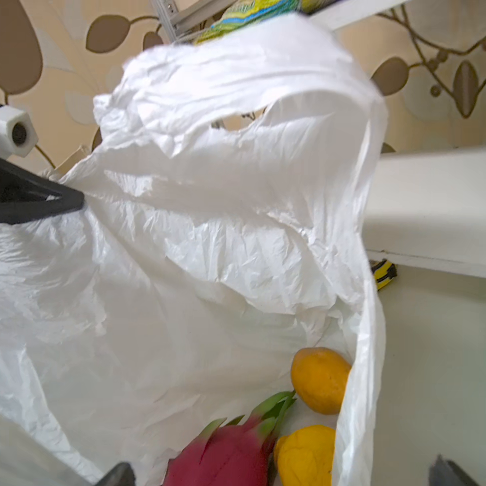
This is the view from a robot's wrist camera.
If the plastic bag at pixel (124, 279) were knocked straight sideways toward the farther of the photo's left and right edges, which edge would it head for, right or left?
right
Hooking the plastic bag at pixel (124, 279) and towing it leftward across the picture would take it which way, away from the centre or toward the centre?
away from the centre
